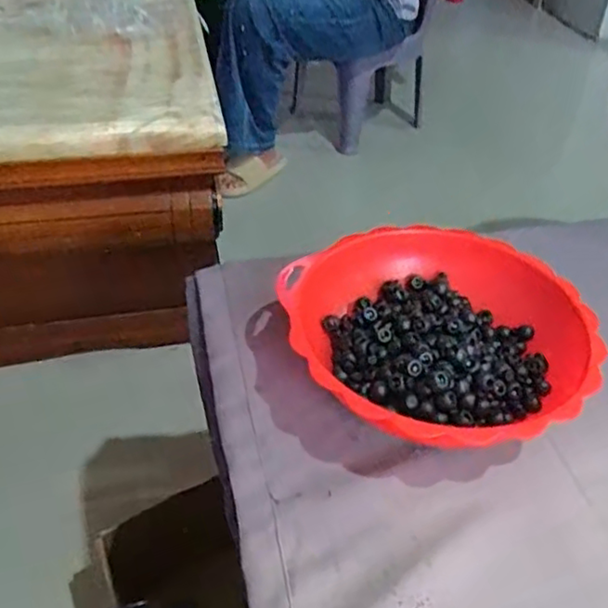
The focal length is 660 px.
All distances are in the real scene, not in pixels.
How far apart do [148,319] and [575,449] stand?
98.6 cm

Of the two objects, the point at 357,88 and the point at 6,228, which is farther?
the point at 357,88

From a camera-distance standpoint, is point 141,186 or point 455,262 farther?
point 141,186

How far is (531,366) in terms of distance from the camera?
53.5cm

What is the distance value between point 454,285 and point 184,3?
4.315 ft

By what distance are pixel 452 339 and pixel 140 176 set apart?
0.736m

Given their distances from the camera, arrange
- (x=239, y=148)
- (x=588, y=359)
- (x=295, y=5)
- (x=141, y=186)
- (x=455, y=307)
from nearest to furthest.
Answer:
(x=588, y=359)
(x=455, y=307)
(x=141, y=186)
(x=295, y=5)
(x=239, y=148)

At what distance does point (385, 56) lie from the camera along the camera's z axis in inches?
77.11

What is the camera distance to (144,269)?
125.5cm

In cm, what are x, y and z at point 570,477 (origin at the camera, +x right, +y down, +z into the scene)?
(20.2, 13.1, 49.7)

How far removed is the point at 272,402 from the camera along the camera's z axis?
540 mm

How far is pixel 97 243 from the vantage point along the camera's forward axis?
118.5cm

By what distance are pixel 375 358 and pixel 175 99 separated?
0.771 metres

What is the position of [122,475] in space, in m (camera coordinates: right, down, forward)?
(-0.302, 0.286, 1.146)

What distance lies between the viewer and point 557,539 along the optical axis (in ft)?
1.505

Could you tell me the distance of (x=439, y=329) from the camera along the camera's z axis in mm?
546

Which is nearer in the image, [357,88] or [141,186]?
[141,186]

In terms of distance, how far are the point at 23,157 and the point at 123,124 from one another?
0.536ft

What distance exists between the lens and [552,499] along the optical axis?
48.2cm

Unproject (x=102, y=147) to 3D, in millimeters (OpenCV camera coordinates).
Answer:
(-317, -248, 1043)

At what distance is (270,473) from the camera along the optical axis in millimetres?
488

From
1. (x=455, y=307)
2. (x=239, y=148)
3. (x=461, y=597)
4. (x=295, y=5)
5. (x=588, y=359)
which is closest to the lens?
(x=461, y=597)

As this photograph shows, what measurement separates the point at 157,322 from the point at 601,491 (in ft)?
3.318
